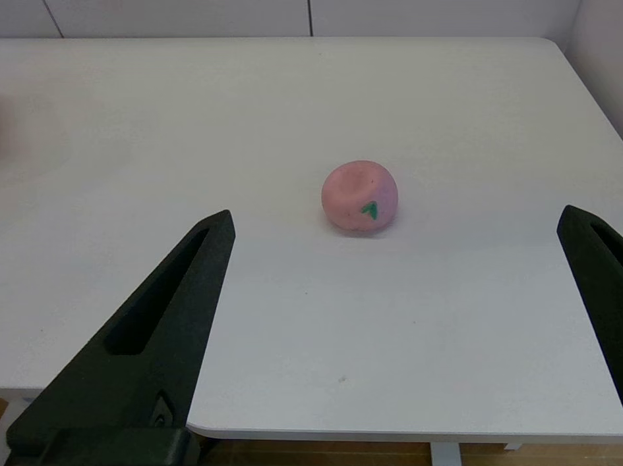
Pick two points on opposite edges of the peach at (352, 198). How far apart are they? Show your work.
Actual size ≈ 6.8 cm
Edge pixels: (321, 198), (398, 198)
Size in the image = 398 − 321 = 77 px
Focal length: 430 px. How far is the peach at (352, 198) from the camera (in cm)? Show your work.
Depth = focal length × actual size ÷ size in the image = 430 × 6.8 ÷ 77 = 38.0 cm
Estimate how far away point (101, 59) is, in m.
0.629
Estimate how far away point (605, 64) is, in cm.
57.1
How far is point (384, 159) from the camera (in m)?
0.461
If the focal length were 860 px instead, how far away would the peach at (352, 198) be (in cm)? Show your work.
Depth = focal length × actual size ÷ size in the image = 860 × 6.8 ÷ 77 = 75.9 cm
